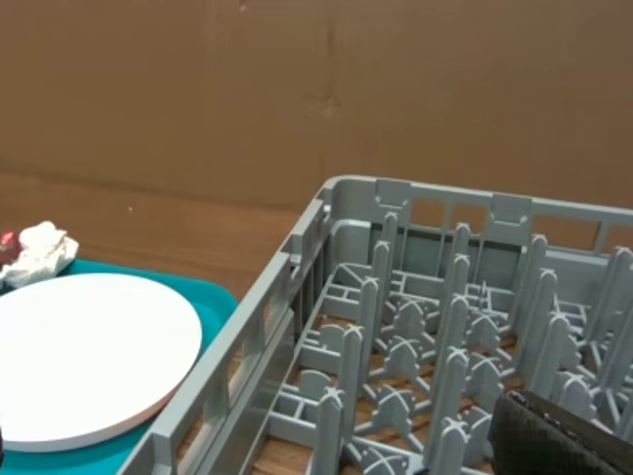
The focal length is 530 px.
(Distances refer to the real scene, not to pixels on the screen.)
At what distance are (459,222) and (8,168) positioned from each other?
663 mm

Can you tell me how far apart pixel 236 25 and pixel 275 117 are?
113 mm

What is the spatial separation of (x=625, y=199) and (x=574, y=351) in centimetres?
26.6

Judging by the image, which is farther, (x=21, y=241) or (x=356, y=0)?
(x=356, y=0)

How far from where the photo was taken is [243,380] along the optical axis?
27.9 centimetres

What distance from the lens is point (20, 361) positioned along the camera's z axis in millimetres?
365

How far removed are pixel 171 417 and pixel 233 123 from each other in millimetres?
479

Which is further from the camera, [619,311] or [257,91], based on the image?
[257,91]

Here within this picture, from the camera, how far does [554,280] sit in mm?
409

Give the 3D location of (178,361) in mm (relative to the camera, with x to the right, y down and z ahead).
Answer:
(-98, 87, 361)

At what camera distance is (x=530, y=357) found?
0.389m

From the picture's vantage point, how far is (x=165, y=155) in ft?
2.213

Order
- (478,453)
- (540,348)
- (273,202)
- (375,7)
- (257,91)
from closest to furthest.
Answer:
(478,453)
(540,348)
(375,7)
(257,91)
(273,202)

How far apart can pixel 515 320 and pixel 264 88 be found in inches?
14.44

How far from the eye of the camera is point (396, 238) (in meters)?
0.485

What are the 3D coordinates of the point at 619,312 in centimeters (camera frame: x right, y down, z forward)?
(22.9, 5.7, 43.4)

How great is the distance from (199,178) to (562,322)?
0.462 meters

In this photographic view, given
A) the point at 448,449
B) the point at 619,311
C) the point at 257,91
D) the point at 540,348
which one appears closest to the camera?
the point at 448,449

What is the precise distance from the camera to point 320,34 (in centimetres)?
57.2

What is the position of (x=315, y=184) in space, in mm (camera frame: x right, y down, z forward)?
(-3, -64, 646)

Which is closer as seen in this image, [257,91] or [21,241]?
[21,241]

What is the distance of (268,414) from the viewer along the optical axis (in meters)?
0.329

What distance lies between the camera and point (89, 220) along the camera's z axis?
0.606m
